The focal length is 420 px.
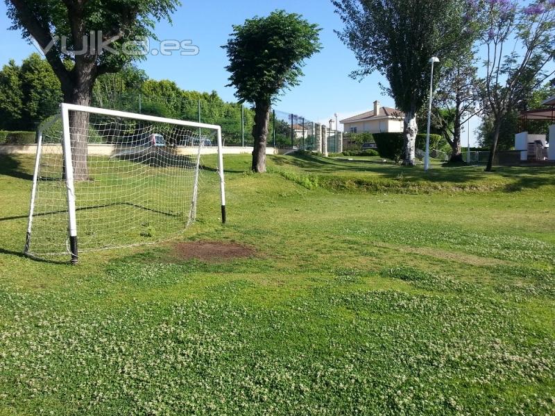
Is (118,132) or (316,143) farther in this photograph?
(316,143)

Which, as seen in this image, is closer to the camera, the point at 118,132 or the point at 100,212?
the point at 100,212

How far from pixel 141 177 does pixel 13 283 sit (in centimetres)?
842

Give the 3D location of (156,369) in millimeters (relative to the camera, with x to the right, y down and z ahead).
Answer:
(-913, 1216, 3154)

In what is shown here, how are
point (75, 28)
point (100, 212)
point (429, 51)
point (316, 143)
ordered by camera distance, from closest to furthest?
point (100, 212)
point (75, 28)
point (429, 51)
point (316, 143)

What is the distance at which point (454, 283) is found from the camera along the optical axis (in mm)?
5098

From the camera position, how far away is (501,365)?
10.7 ft

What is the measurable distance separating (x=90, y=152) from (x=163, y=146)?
113 inches

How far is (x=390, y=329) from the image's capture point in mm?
3807

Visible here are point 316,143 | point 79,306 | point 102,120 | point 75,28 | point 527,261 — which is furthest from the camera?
point 316,143

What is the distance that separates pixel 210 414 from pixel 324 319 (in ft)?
5.26

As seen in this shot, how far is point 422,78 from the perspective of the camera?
23.6 metres

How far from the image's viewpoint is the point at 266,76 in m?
15.3

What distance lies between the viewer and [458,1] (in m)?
21.5

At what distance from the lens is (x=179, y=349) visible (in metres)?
3.44

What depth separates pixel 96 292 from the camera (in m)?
4.62

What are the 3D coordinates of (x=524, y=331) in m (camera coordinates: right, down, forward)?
(2.24, 1.12, 3.80)

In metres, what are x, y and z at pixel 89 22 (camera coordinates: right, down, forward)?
(-5.73, -5.65, 12.73)

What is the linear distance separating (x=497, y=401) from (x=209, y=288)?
305cm

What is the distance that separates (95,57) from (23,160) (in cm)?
562

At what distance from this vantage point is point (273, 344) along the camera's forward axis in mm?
3518

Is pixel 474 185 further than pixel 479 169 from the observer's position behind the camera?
No

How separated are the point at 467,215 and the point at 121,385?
9950mm
